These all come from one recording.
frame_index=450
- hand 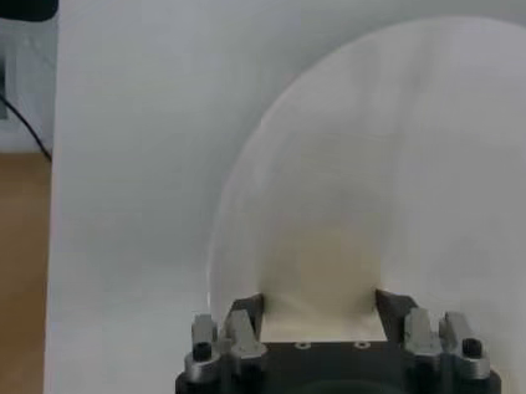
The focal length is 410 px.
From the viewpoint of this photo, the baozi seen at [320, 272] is 0.261 m away.
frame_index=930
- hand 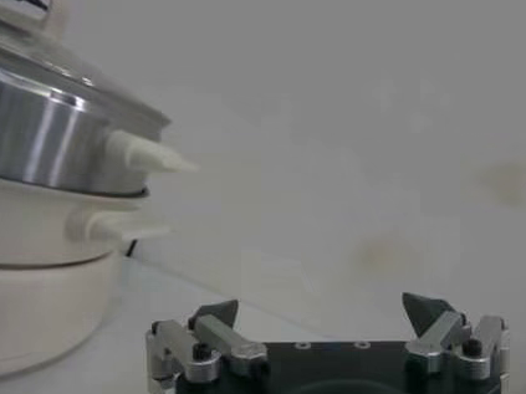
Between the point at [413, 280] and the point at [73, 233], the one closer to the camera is the point at [73, 233].
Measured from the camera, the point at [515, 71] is 0.573 m away.
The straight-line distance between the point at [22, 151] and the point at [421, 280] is 0.535 m.
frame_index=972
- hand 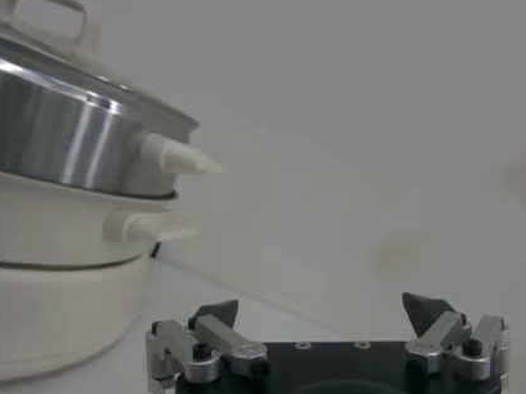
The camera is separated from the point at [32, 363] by 0.303 m.
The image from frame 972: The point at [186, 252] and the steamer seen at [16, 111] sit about 0.438 m from each other.
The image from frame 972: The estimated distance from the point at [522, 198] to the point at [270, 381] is 0.573 m.
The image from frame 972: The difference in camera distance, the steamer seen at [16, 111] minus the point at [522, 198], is -0.316 m.
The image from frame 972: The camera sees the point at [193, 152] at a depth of 0.333 m.
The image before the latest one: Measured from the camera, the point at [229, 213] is 0.646 m away.
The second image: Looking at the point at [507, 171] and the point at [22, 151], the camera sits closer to the point at [22, 151].
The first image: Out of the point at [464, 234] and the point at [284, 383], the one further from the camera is the point at [464, 234].
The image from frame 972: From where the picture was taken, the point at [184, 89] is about 0.684 m away.
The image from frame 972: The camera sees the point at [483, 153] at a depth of 0.577 m.
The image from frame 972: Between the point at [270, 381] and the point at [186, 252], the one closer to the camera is the point at [270, 381].
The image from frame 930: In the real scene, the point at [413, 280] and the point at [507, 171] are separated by 0.216 m, point to point.
